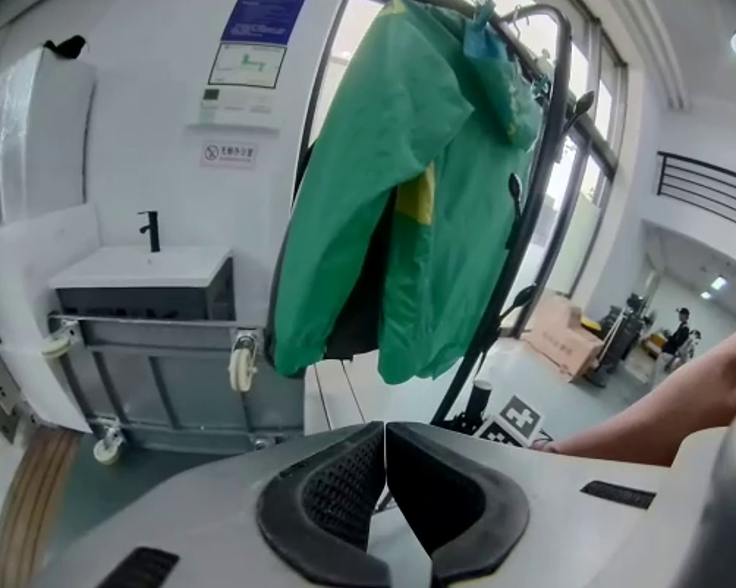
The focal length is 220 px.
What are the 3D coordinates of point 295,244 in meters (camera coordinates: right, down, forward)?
(-0.088, -0.062, 0.264)

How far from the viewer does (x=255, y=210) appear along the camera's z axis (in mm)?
952

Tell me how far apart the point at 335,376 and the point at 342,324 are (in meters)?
0.978

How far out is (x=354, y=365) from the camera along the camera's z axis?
1432 mm

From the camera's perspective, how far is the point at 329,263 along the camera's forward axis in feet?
0.808

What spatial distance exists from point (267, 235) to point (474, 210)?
931mm

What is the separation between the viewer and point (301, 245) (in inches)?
9.98

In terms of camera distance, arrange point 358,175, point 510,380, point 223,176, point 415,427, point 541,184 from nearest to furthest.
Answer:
point 415,427
point 358,175
point 541,184
point 223,176
point 510,380

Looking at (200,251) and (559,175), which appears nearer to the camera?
(200,251)

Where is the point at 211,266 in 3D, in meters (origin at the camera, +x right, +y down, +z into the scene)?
(-0.590, -0.115, 0.750)

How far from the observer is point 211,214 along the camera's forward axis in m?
0.894

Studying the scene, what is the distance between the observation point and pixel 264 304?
3.626 ft

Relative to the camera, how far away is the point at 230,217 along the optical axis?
929mm

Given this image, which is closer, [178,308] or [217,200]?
[178,308]

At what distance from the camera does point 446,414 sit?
1.261 feet

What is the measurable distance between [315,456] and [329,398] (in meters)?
1.142

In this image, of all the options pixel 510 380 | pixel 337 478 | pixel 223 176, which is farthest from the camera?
pixel 510 380

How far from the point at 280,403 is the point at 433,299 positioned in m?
0.764

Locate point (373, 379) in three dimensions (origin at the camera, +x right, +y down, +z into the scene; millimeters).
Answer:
(31, 547, 1355)

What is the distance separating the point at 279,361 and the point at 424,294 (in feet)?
0.864

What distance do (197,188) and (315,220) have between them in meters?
1.013

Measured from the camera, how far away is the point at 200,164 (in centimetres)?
79.2

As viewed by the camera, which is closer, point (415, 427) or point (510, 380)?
point (415, 427)
